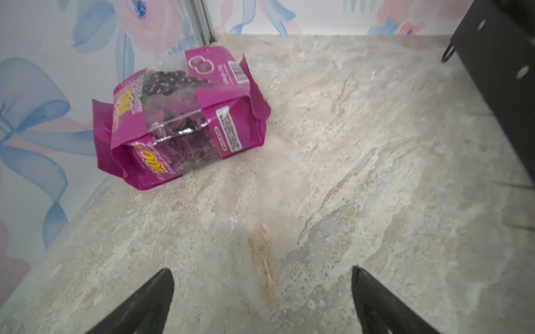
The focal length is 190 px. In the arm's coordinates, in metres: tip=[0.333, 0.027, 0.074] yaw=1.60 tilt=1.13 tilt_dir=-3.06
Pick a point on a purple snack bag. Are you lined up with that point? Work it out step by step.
Purple snack bag: at (179, 124)
Where the gripper would land if lowered vertically: (272, 292)
Offset right in the image ≈ -0.075 m
Offset up in the image ≈ 0.115 m
Image right, in the arm's axes = (cos(yaw), sin(yaw)) = (cos(1.60), sin(1.60)) = (-0.029, 1.000)
Image up, in the arm's axes = (-sin(yaw), cos(yaw)) = (-1.000, -0.029)
Move = offset right × image right + offset up × image up = -0.075 × (-0.029, 1.000) + 0.115 × (-1.000, -0.029) = (-0.113, -0.078) m
Target = tip + move = (0.333, 0.027) + (-0.113, -0.078) = (0.220, -0.051) m
Distance to move = √((-0.113)² + (-0.078)²) = 0.137 m
Lined up (within 0.02 m)? 0.137 ≥ 0.02, so no
